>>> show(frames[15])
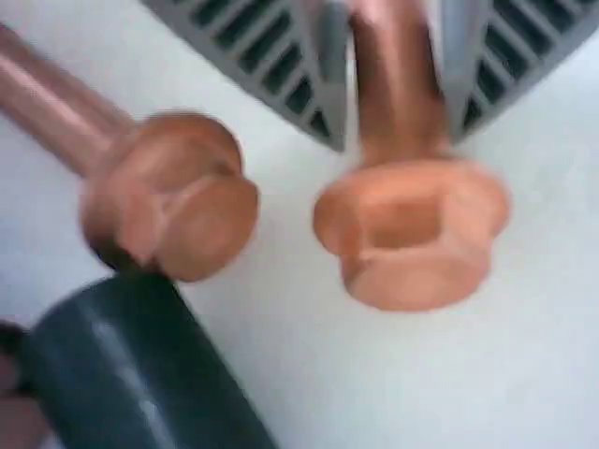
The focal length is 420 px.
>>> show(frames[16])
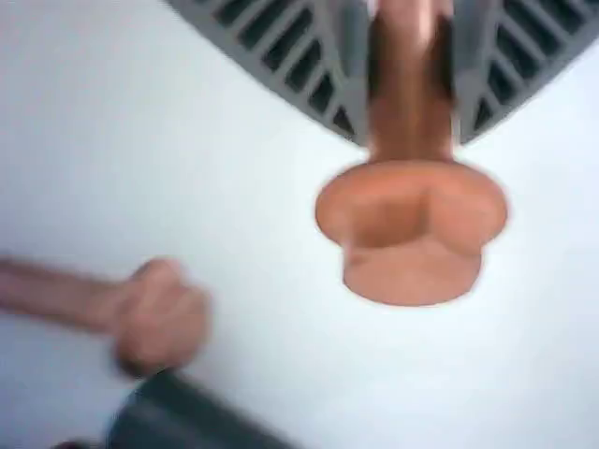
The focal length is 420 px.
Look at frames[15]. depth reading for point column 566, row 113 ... 0.142m
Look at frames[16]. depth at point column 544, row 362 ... 0.224m
